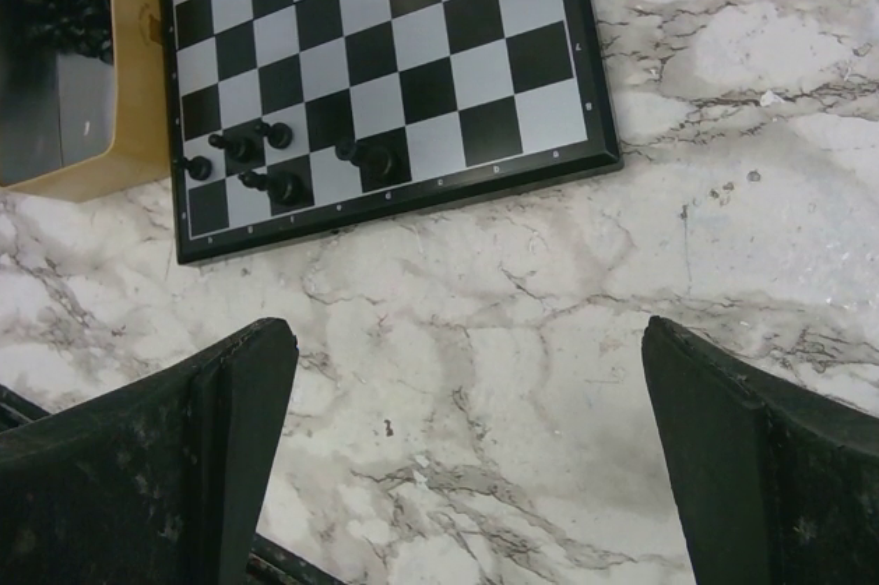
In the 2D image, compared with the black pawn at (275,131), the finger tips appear lower.
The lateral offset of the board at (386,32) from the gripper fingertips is 2.0 inches to the left.
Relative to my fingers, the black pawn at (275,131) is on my left.
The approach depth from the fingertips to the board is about 9.2 inches.
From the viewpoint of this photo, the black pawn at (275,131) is 14.1 inches away.
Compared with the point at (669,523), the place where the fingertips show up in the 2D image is higher.
